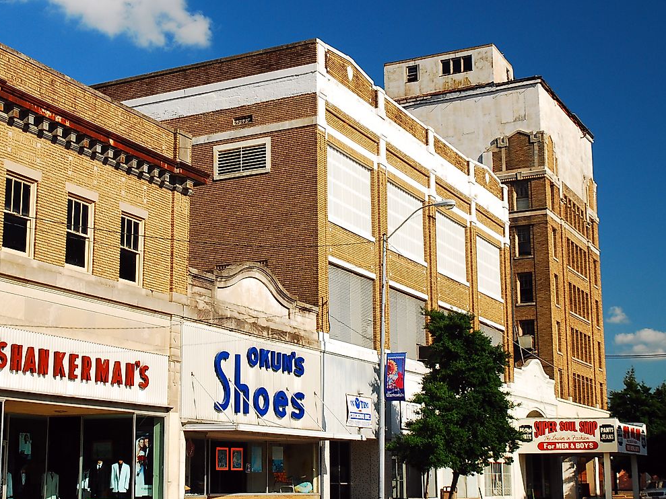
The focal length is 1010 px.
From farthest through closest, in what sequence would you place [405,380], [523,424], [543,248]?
[543,248] > [523,424] > [405,380]

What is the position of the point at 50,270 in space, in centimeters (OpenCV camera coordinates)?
(-698, 51, 2457)

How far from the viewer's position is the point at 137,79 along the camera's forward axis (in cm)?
4226

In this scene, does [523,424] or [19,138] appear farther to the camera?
[523,424]

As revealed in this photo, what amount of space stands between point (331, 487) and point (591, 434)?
699 inches

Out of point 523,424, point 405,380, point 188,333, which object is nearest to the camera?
point 188,333

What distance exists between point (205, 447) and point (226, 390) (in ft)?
6.05

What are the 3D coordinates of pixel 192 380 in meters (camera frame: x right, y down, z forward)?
(-4.11, 3.84, 29.34)

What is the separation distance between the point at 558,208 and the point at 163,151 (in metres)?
46.3

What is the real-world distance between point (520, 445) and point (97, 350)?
22200 mm

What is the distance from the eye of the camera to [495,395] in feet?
129

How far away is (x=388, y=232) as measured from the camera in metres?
43.1

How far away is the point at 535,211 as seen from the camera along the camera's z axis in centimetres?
6875

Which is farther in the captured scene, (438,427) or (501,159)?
(501,159)

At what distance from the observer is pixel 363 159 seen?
136 ft

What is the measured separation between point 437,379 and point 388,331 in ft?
10.7

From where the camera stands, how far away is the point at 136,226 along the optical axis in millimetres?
28645

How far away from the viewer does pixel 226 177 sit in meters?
39.7

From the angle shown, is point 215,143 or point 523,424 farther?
point 523,424

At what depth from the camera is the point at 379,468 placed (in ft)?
111

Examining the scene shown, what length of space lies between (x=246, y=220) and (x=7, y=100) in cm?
1602

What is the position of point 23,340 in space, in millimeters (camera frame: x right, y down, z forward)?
(-7279, 2144, 23364)

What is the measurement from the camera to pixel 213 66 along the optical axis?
133 ft
